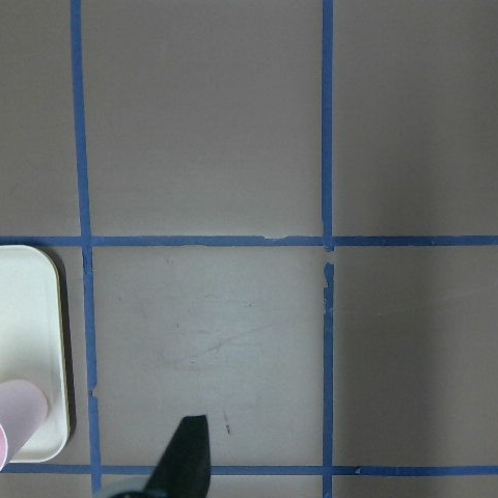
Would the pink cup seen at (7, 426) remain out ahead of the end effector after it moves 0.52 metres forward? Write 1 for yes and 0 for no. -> 0
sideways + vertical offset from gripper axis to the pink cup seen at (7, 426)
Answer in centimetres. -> It's 28.2 centimetres left and 12.4 centimetres down in the gripper's frame.
